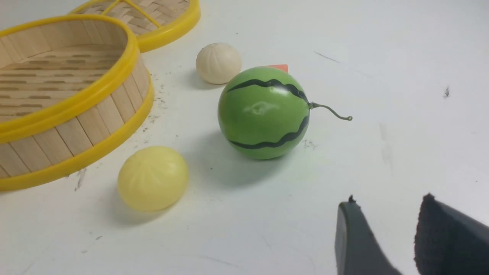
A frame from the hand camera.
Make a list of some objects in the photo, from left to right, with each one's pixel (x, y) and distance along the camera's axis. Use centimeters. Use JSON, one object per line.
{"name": "yellow bamboo steamer basket", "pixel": [73, 88], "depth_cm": 37.4}
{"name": "yellow toy bun", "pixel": [153, 178], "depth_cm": 25.9}
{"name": "yellow bamboo steamer basket", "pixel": [155, 24], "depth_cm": 48.7}
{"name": "white toy bun", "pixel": [216, 63], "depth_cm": 37.9}
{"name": "green toy watermelon", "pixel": [263, 112], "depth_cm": 25.3}

